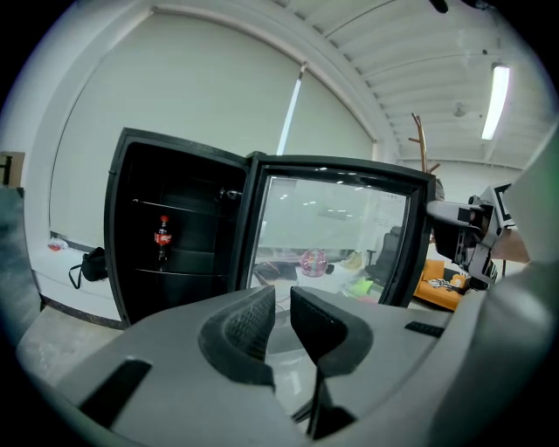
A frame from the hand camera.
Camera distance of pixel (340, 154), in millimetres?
1380 millimetres
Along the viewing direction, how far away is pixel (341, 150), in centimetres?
138.1 centimetres
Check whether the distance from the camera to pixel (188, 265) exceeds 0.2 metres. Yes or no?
Yes
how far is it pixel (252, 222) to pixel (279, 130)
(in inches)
37.9 inches
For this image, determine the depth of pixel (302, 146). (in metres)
1.088 metres
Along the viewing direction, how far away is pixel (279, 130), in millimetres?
948 millimetres
